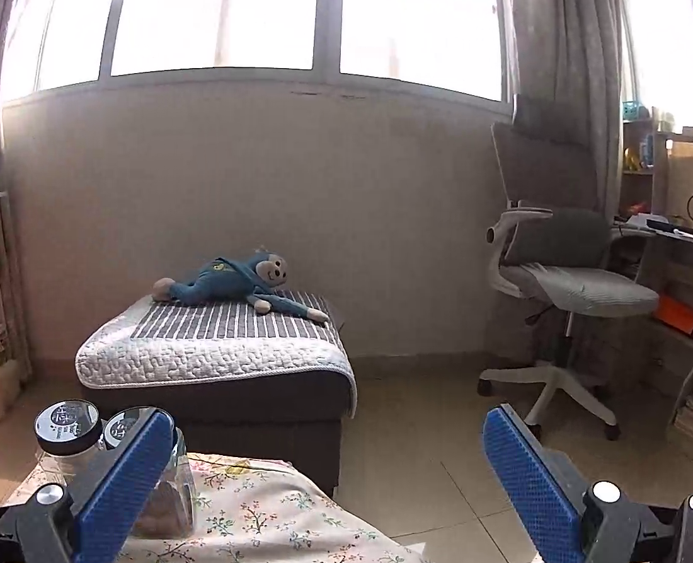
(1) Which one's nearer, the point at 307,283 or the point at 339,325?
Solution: the point at 339,325
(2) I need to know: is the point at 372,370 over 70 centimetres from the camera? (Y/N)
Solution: Y
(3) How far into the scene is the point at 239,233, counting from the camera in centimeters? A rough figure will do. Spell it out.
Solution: one hundred twenty-two centimetres
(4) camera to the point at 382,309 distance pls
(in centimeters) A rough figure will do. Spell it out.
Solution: one hundred forty centimetres
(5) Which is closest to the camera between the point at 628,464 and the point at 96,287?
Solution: the point at 628,464
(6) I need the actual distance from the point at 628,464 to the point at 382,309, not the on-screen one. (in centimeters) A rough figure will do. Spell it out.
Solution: one hundred one centimetres
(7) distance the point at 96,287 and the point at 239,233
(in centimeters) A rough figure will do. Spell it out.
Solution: fifty-five centimetres
